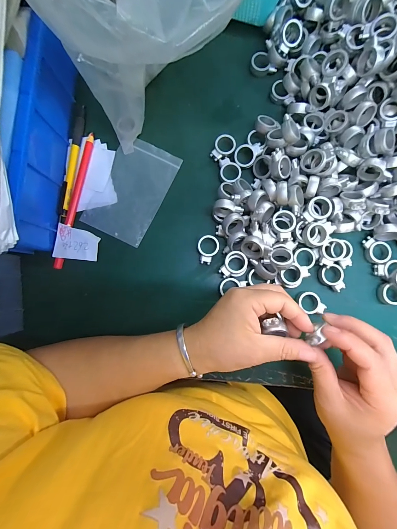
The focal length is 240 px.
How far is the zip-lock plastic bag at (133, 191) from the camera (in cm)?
29.3
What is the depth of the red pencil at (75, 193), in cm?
28.6
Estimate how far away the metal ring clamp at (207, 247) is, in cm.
28.3
